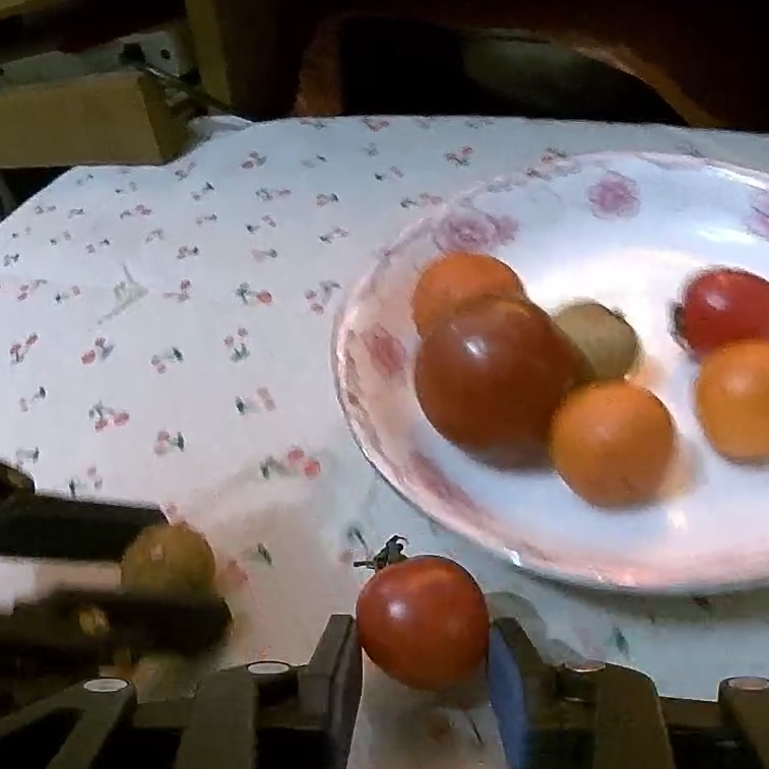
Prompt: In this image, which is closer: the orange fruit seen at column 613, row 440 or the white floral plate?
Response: The orange fruit

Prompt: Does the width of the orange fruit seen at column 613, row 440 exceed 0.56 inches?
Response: Yes

